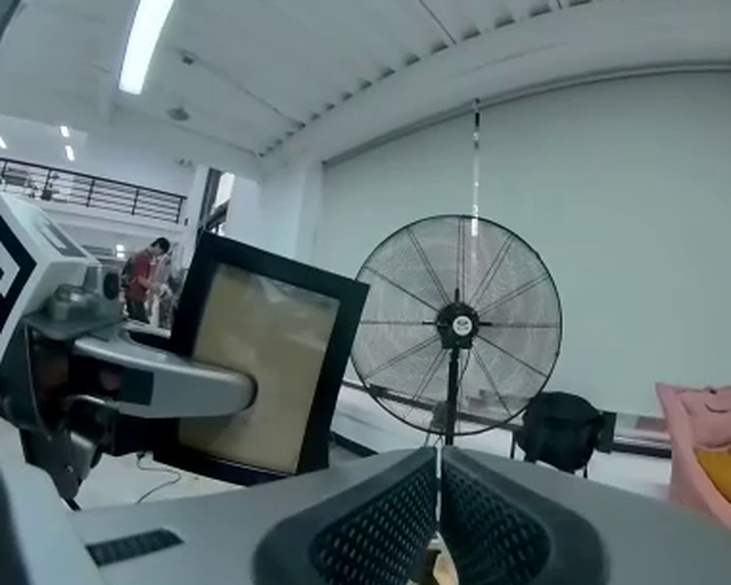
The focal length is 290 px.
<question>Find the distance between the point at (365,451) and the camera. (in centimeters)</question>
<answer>195 centimeters, roughly.</answer>
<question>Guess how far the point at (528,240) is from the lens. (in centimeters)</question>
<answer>The camera is 144 centimeters from the point at (528,240).</answer>
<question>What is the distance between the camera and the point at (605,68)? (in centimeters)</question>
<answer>110 centimeters from the camera.</answer>
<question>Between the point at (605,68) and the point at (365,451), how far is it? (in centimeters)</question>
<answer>Looks like 299 centimeters.</answer>
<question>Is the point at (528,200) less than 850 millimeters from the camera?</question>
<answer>nope</answer>
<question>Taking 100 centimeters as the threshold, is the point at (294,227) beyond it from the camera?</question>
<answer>yep</answer>
